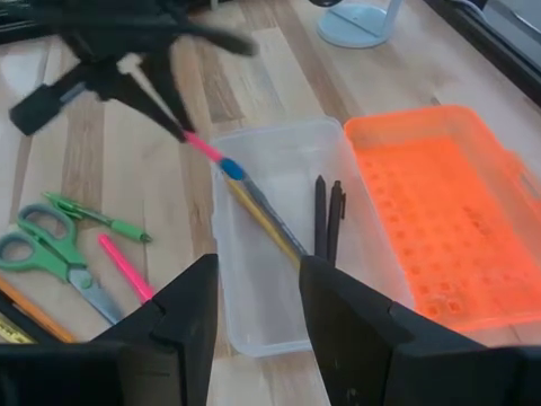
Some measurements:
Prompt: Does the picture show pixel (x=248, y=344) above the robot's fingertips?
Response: No.

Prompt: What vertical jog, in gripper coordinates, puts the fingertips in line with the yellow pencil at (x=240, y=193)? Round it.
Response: It's 6 cm down in the gripper's frame.

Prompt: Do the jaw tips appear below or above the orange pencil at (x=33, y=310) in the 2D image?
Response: The jaw tips appear above the orange pencil at (x=33, y=310) in the 2D image.

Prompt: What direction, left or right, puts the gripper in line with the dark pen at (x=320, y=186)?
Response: Right for the dark pen at (x=320, y=186).

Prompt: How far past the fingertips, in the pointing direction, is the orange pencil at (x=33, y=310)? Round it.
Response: 17 cm ahead.

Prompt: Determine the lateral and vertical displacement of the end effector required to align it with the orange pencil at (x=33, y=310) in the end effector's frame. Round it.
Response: It's 18 cm to the left and 14 cm down.

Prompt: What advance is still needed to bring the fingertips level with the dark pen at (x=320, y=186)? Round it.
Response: 24 cm or so.

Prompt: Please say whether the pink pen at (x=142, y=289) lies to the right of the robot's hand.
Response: no

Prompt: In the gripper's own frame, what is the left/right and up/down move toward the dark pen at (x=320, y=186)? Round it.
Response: To line the gripper up with the dark pen at (x=320, y=186) in its own frame, it should move 8 cm to the right and 5 cm down.

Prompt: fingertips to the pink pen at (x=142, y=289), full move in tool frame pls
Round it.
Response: The hand-frame displacement from the fingertips to the pink pen at (x=142, y=289) is 8 cm to the left, 12 cm down and 17 cm forward.

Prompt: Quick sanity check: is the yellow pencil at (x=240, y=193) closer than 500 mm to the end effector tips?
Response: yes

